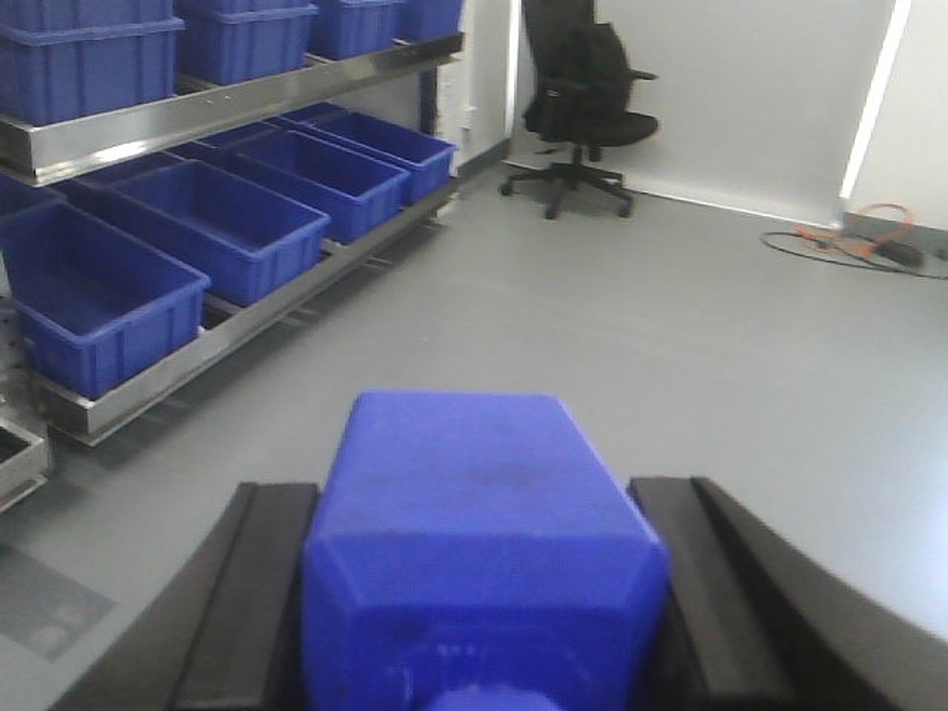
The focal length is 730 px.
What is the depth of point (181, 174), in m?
2.033
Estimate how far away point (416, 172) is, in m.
2.496
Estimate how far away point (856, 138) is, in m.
3.066
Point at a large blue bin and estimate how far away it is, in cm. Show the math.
Position in the image: (482, 562)
Edge pixels: (304, 551), (665, 551)
Size in pixels = 665 - 304 = 361 px
Real size ≈ 4.2 cm
Distance from the camera = focal length × real size / size in pixels = 730 × 4.2 / 361 = 8.5 cm
